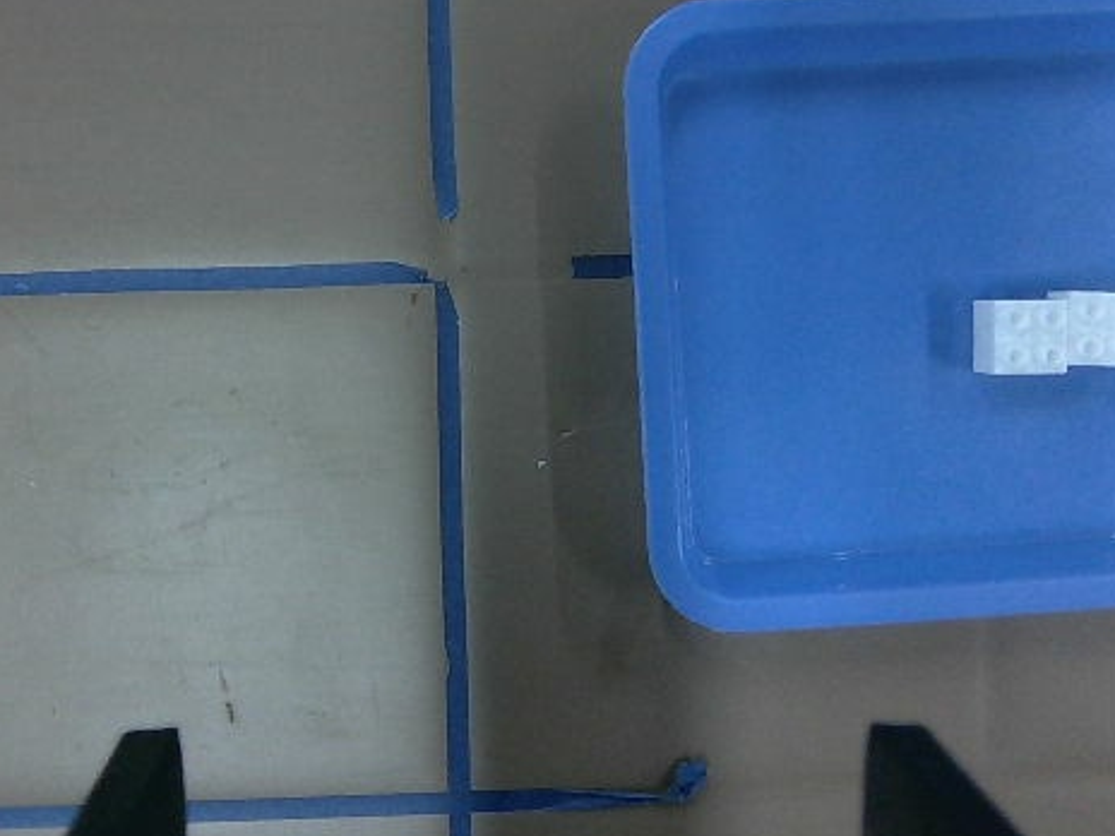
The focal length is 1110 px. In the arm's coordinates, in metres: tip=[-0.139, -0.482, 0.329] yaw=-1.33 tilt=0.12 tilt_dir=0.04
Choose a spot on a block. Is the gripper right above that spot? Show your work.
Block: at (1017, 335)
Where the gripper would land: (460, 473)
Error right in the picture ≈ 0.240 m
Error up in the picture ≈ 0.056 m
Picture right, in the arm's axes = (cos(yaw), sin(yaw)) = (cos(-1.33), sin(-1.33)) = (0.238, -0.971)
Picture up, in the arm's axes = (-sin(yaw), cos(yaw)) = (0.971, 0.238)
Move = error right * picture right + error up * picture up = 0.240 * (0.238, -0.971) + 0.056 * (0.971, 0.238) = (0.111, -0.220) m
Goal = tip + move = (-0.139, -0.482) + (0.111, -0.220) = (-0.028, -0.702) m
Distance to move = sqrt(0.111^2 + (-0.220)^2) = 0.246 m
Lined up (within 0.02 m)? 0.246 >= 0.02, so no
